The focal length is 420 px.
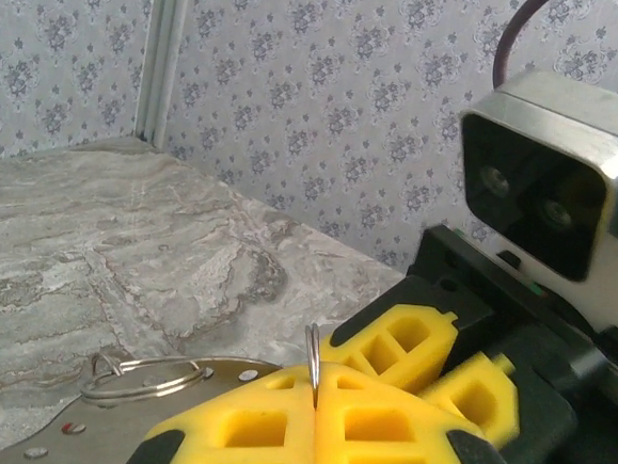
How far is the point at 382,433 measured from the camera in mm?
73

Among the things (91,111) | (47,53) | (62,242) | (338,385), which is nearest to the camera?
(338,385)

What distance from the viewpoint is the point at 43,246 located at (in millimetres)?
449

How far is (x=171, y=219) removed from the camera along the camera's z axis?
22.79 inches

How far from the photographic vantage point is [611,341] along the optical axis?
0.124m

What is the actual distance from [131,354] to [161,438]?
1.132 feet

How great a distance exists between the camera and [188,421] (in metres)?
0.067

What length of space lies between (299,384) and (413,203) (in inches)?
25.82

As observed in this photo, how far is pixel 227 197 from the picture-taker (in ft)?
2.259

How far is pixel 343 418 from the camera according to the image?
2.71 inches

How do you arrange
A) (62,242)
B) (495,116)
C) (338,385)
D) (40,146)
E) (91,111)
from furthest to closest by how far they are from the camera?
(91,111)
(40,146)
(62,242)
(495,116)
(338,385)

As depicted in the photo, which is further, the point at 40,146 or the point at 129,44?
the point at 129,44

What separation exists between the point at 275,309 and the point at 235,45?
494 mm

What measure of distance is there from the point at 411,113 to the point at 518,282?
571 mm

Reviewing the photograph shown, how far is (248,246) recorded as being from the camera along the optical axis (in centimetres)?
58.3

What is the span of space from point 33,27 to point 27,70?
59mm

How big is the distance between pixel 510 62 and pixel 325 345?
60.2 cm

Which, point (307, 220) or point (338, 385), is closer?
point (338, 385)

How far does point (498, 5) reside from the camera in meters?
0.573

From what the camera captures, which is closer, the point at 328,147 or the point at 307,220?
the point at 328,147

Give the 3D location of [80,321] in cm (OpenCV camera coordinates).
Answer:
(-21.1, 8.3, 38.2)

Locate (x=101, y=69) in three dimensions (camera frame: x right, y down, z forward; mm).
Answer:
(-346, -271, 692)

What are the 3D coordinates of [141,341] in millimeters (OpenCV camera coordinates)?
(-155, 102, 386)
